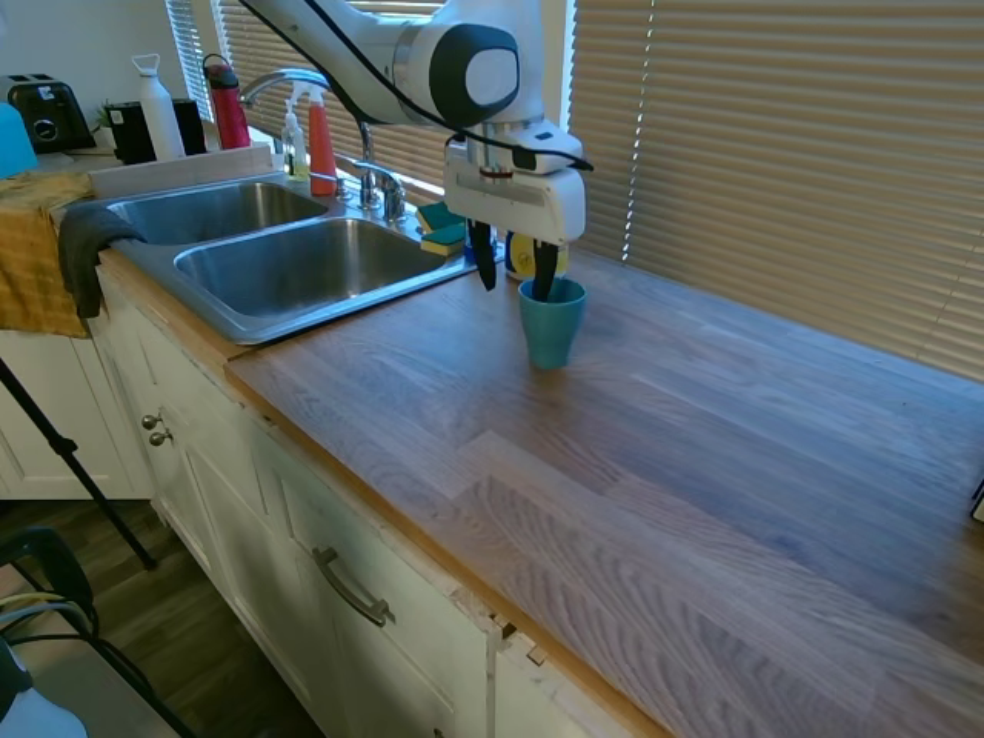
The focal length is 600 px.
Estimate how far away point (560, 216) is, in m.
0.621
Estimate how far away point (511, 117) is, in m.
0.605
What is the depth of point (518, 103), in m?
0.601
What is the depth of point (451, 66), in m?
0.509
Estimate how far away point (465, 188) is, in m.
0.717
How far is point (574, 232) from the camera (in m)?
0.638
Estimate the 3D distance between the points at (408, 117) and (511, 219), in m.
0.166
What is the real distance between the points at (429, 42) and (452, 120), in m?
0.064
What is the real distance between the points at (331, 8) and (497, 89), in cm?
16.1
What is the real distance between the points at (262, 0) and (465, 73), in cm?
16.7
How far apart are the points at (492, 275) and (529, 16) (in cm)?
30.2
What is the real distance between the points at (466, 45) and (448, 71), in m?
0.026
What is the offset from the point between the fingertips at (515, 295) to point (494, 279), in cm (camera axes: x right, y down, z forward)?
-2.7, -2.4, 1.9
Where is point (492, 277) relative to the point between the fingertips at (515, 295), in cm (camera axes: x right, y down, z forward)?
-2.9, -2.6, 1.6
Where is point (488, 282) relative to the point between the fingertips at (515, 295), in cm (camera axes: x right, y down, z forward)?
-3.5, -1.9, 1.3
